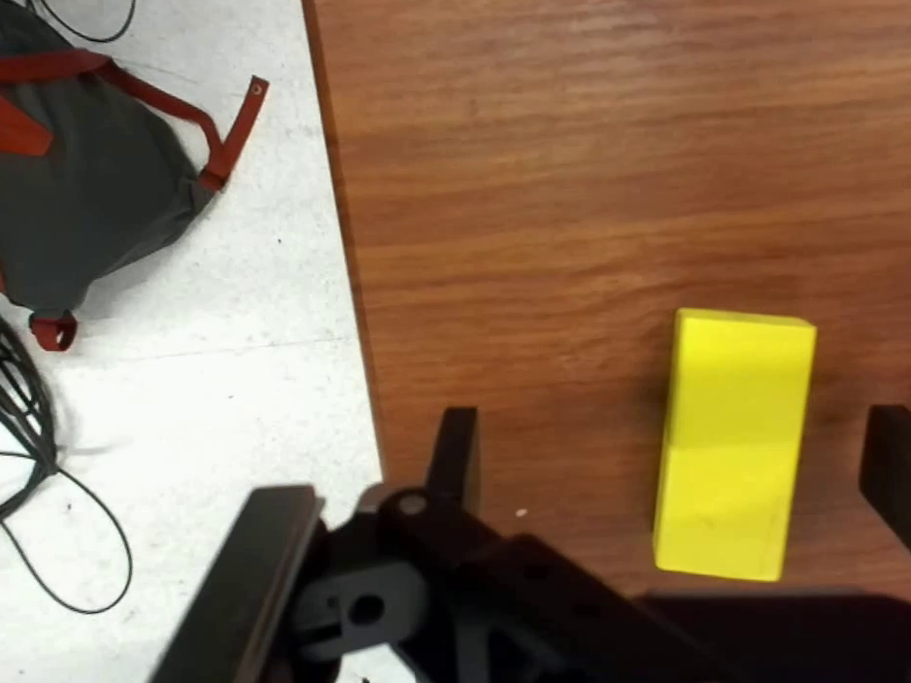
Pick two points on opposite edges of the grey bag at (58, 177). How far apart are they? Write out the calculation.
Physical span ≈ 30.1 cm
Endpoints: (19, 304), (97, 53)
Apparent span = √((97 − 19)² + (304 − 53)²) = 263 px
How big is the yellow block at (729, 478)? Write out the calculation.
Physical span ≈ 6.1 cm
Endpoints: (719, 575), (747, 313)
Apparent span = √((747 − 719)² + (575 − 313)²) = 263 px
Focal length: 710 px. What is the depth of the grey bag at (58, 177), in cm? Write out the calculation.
Depth = focal length × physical span ÷ apparent span = 710 × 30.1 ÷ 263 = 81.3 cm
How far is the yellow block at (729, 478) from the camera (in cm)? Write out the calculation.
Depth = focal length × physical span ÷ apparent span = 710 × 6.1 ÷ 263 = 16.5 cm
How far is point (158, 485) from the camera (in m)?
1.026
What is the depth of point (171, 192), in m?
0.887
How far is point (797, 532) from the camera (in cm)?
17.4
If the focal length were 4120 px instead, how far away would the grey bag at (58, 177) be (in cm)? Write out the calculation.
Depth = focal length × physical span ÷ apparent span = 4120 × 30.1 ÷ 263 = 471.5 cm
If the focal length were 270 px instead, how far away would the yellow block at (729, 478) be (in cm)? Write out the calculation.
Depth = focal length × physical span ÷ apparent span = 270 × 6.1 ÷ 263 = 6.3 cm
